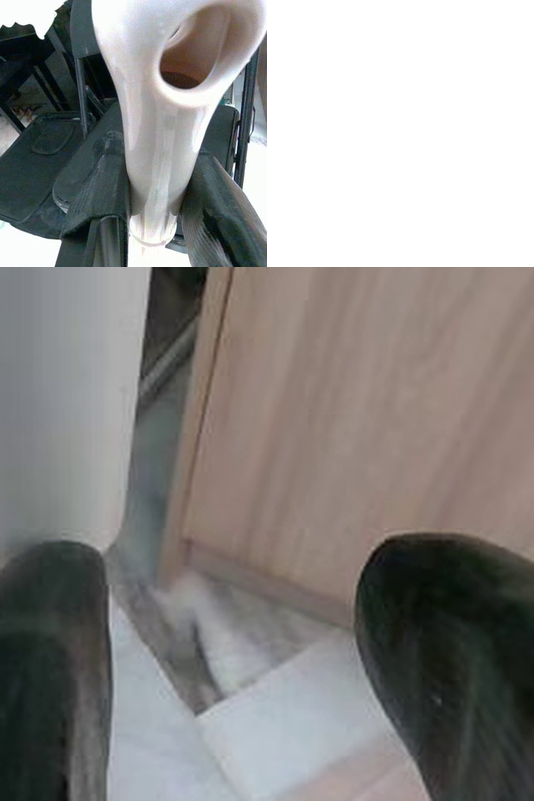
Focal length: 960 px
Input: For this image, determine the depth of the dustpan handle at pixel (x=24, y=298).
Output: 9.2 centimetres
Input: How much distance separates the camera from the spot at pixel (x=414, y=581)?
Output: 9.0 centimetres
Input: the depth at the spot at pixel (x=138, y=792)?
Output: 81.7 centimetres
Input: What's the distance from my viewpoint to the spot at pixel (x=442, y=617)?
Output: 8.4 centimetres
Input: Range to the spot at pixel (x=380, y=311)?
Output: 70.5 centimetres
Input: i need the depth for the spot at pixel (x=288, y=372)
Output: 76.5 centimetres
